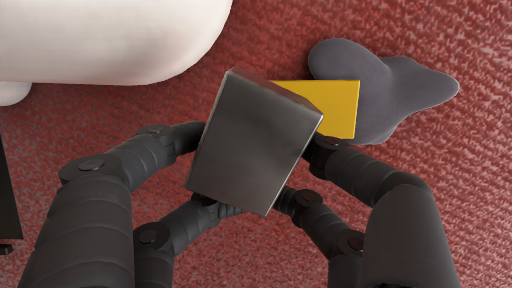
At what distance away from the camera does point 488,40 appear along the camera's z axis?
219 millimetres

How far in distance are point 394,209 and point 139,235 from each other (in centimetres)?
9.5

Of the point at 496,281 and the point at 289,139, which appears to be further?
the point at 496,281

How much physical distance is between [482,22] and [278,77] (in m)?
0.202

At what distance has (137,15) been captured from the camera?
8.8 centimetres

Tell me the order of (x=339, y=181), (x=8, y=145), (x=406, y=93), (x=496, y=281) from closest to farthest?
1. (x=339, y=181)
2. (x=406, y=93)
3. (x=8, y=145)
4. (x=496, y=281)

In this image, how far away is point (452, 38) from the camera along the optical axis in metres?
0.218

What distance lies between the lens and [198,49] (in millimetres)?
181

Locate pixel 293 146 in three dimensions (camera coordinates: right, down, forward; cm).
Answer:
(1.7, 0.1, 9.9)

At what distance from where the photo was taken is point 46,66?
0.086 meters

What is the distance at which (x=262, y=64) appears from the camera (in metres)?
0.218

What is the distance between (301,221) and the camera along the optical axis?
0.118 m

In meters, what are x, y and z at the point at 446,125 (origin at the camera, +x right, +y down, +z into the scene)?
(0.203, -0.020, 0.238)

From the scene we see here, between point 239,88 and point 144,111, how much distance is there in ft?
0.562

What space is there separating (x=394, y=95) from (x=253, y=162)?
0.175 metres

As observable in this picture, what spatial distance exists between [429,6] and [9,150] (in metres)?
0.437

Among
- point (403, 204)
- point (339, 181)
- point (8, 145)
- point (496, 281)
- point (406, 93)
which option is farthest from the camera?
point (496, 281)

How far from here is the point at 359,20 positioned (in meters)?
0.211

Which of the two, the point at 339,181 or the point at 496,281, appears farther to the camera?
the point at 496,281

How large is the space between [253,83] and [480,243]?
364 millimetres

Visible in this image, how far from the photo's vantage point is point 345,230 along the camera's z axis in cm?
10.3

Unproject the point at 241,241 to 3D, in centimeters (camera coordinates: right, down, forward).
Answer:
(-1.7, 11.5, 26.3)

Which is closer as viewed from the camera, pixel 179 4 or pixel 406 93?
pixel 179 4
